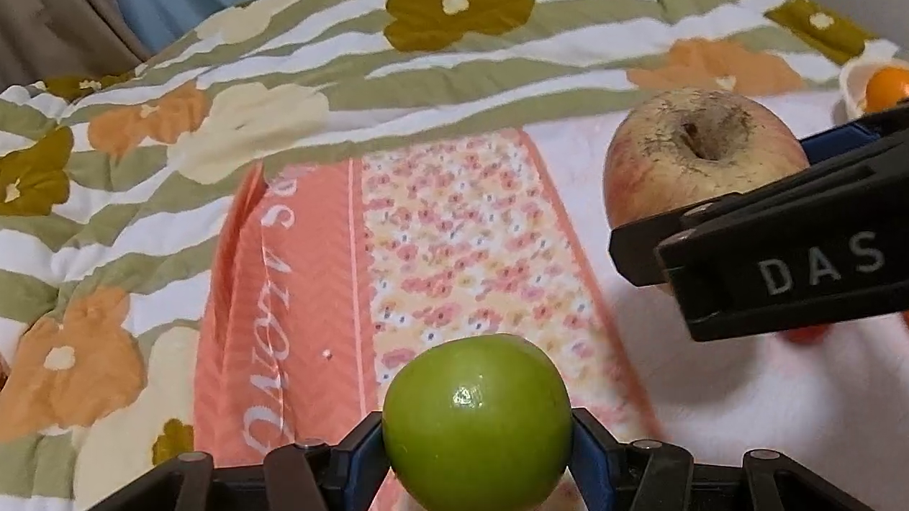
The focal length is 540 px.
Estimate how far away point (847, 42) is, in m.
0.71
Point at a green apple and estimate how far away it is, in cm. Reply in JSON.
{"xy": [475, 417], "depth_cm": 11.8}
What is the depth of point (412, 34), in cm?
81.6
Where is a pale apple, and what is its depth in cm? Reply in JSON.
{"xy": [687, 147], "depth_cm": 14.5}
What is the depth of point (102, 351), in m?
0.51
